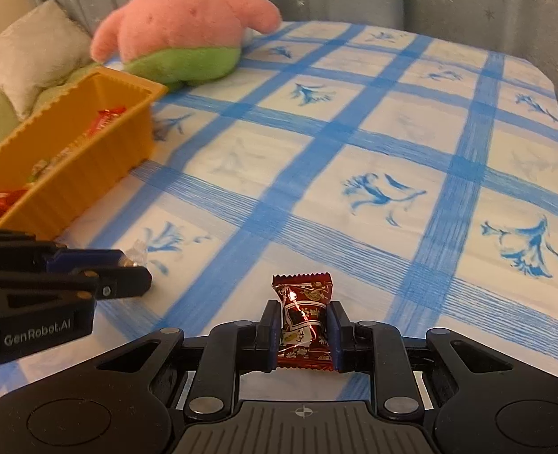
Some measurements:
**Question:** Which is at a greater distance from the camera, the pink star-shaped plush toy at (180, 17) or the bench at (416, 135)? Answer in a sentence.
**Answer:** The pink star-shaped plush toy is further away.

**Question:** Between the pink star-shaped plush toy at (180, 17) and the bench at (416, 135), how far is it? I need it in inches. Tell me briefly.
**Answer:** Looks like 11.1 inches.

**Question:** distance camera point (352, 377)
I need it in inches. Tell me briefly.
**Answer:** Approximately 6.2 inches.

